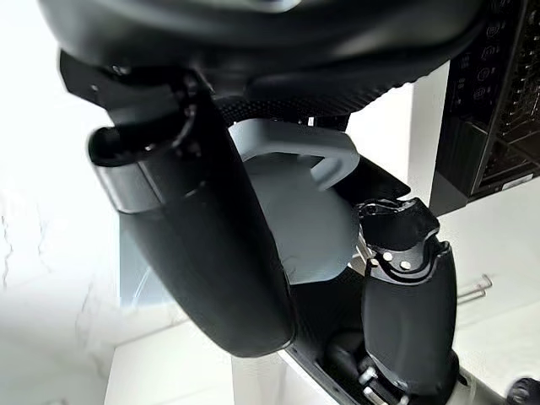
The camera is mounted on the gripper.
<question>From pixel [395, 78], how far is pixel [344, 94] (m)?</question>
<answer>0.012m</answer>
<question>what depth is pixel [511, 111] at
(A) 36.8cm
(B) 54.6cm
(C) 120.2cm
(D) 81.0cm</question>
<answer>(A) 36.8cm</answer>
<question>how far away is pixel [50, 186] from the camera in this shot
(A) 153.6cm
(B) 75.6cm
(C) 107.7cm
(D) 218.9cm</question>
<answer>(B) 75.6cm</answer>
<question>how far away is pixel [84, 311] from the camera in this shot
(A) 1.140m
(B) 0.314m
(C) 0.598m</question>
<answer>(A) 1.140m</answer>
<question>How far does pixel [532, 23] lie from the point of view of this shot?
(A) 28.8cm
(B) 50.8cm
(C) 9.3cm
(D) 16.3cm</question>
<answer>(A) 28.8cm</answer>
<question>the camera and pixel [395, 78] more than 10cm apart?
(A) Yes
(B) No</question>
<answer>(B) No</answer>
